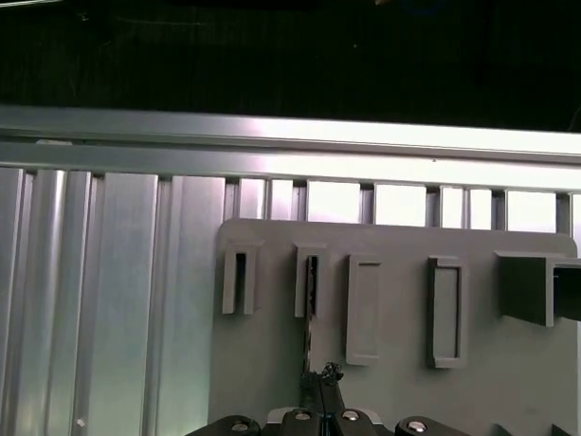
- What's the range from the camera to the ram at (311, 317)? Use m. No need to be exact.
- About 0.20 m from the camera.
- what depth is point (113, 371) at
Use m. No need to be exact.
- Depth: 0.21 m.
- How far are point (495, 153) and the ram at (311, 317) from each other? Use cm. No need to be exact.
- That's roughly 15 cm.
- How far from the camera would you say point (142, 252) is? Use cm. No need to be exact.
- Point (142, 252) sits about 22 cm away.
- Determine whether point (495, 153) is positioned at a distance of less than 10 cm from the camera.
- no
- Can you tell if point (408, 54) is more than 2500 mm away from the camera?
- no
